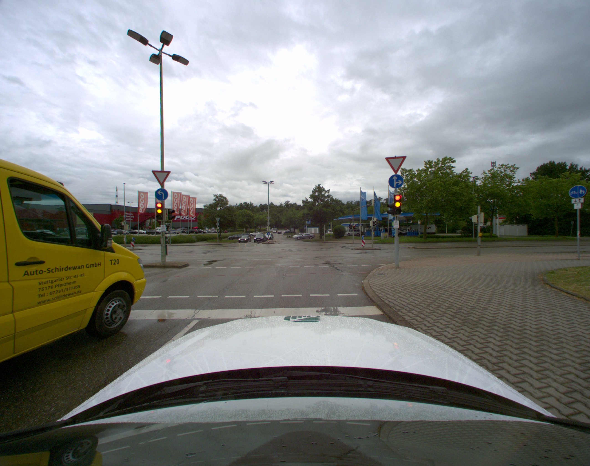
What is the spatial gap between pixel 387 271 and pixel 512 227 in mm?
61377

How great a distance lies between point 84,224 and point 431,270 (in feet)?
30.6

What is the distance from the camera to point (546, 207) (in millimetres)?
41048

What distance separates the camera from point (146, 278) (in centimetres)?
419

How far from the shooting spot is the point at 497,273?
23.5 feet

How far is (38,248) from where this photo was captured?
7.73 ft

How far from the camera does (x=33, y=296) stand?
2305 millimetres

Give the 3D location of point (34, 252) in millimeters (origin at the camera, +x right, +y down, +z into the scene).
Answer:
(-2789, 215, 2324)

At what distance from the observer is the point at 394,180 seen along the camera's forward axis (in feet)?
30.0

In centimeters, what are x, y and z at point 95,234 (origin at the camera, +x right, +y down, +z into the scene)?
(-285, 4, 309)

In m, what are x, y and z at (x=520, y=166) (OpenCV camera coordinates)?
(34.63, -10.03, 34.47)

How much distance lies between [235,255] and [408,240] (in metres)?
28.7

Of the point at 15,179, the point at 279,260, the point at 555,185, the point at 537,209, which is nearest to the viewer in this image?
the point at 15,179

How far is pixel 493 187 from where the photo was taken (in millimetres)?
34025

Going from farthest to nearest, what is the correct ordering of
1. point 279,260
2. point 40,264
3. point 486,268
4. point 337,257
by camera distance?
1. point 337,257
2. point 279,260
3. point 486,268
4. point 40,264

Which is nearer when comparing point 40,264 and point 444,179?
point 40,264

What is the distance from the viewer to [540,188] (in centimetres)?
3760

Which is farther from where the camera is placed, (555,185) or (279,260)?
(555,185)

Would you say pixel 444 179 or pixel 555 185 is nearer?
pixel 444 179

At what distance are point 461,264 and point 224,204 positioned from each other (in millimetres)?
41747

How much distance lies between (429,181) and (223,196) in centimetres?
3679

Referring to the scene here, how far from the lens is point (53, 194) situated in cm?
260

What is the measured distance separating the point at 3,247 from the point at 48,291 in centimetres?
63
